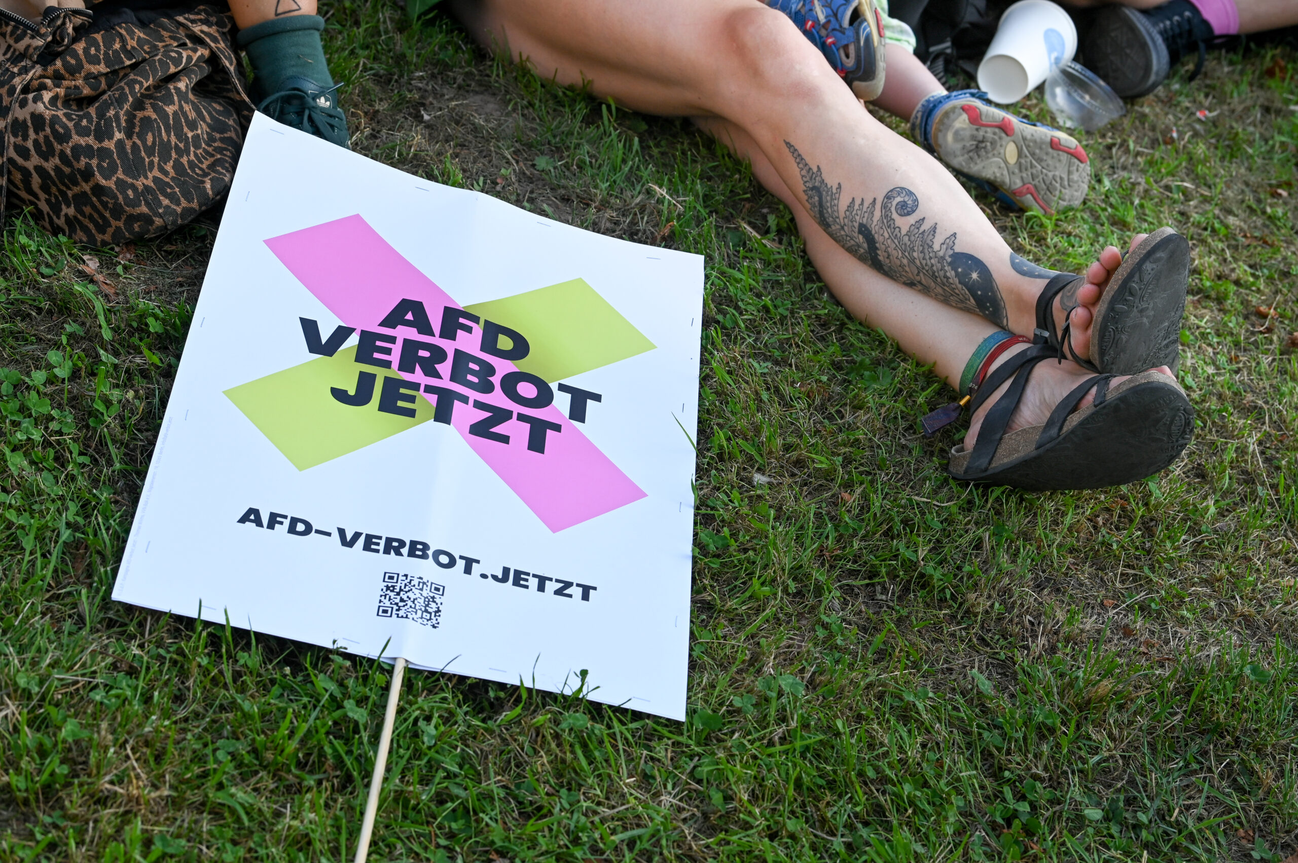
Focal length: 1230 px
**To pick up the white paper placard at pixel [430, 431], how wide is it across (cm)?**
About 53.5 centimeters across.

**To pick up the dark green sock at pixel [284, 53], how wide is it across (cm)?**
About 8.1 centimeters across.

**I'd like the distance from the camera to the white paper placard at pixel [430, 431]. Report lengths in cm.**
Depth: 116.5 centimeters.

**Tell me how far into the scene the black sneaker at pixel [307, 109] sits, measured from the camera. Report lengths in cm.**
Roughly 131.4 centimeters.

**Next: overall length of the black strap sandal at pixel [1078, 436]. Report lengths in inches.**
About 9.1 inches, I think.

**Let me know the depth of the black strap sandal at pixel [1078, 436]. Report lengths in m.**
1.160 meters, roughly.

